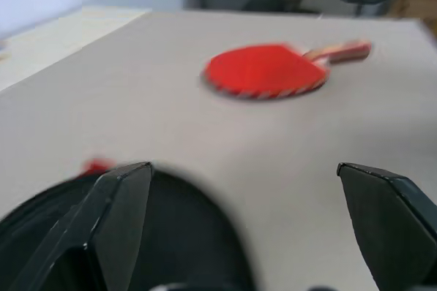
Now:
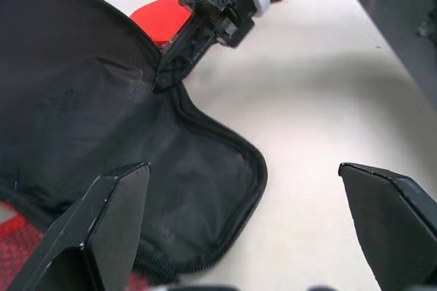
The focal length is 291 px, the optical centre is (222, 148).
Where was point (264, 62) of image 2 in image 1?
[348, 126]
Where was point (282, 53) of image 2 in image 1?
[369, 119]
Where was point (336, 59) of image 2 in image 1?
[434, 133]
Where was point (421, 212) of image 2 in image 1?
on the gripper
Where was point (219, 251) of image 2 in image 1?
out of view
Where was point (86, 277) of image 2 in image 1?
on the gripper
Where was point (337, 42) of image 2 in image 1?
[435, 114]
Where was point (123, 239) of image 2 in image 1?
on the gripper
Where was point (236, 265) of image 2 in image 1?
out of view
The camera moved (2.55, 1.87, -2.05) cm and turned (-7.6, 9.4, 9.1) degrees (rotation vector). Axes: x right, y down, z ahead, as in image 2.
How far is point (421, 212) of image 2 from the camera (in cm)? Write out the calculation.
Match in image 1: it moves with the camera, so can't triangulate
Depth by eye ≈ 6.5 cm
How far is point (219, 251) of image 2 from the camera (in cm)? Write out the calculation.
Match in image 1: out of view, so can't triangulate
Depth by eye ≈ 18.2 cm
